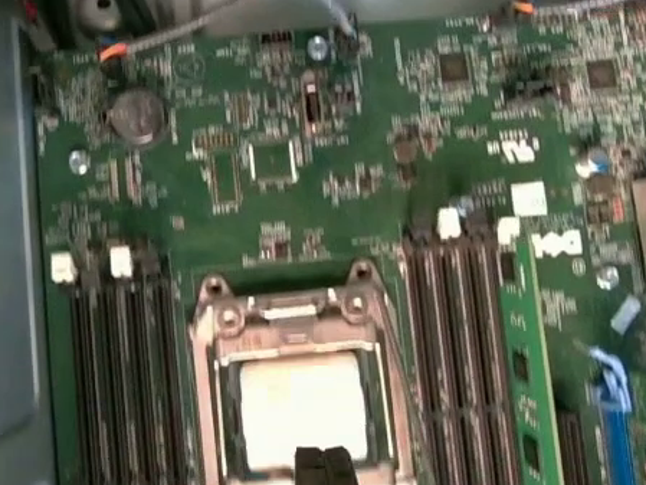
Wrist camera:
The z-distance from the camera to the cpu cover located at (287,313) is 20.6 centimeters.
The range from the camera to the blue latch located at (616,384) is 20.6 centimeters.
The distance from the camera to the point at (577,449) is 20.9 centimeters.
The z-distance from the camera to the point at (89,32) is 23.0 centimeters.
